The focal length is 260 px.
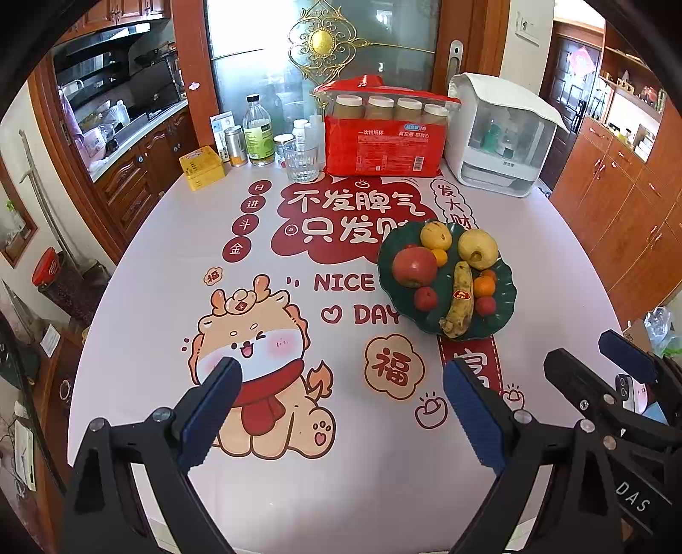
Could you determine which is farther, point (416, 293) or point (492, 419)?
point (416, 293)

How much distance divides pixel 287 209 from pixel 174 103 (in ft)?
6.373

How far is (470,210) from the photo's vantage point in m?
0.523

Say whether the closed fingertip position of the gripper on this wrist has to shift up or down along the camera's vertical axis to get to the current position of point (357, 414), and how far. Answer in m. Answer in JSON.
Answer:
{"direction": "down", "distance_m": 0.116}

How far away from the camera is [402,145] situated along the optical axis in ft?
1.665

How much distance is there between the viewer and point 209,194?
21.87 inches

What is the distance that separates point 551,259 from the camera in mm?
446

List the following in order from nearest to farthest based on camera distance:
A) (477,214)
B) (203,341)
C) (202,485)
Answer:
1. (202,485)
2. (203,341)
3. (477,214)

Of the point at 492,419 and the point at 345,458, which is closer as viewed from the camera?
the point at 492,419

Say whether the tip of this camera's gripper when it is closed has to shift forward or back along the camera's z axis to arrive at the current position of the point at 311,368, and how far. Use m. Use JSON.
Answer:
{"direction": "forward", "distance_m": 0.192}

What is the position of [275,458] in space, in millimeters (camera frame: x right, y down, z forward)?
(-75, 198, 255)

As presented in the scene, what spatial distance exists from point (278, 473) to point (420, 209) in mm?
527

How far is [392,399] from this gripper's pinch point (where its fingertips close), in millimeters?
208

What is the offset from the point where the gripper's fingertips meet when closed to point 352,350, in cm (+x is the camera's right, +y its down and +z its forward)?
(1.7, 4.7, 20.7)

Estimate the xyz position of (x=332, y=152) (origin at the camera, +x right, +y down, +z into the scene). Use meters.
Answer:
(-0.015, -0.303, 0.525)

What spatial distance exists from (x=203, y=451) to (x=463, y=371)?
0.104m

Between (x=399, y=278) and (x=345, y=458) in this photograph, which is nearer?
(x=345, y=458)

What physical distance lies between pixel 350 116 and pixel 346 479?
23.86 inches

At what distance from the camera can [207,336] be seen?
0.344m

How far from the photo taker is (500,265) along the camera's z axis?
0.394m

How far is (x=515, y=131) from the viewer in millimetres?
436

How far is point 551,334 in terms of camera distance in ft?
1.126

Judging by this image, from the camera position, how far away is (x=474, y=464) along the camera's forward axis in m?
0.242

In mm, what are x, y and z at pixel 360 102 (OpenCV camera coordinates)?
(43, -379, 435)

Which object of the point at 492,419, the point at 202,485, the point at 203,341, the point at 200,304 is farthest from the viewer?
the point at 200,304

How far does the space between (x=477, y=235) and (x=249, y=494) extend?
0.487 meters

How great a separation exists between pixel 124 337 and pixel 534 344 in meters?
0.689
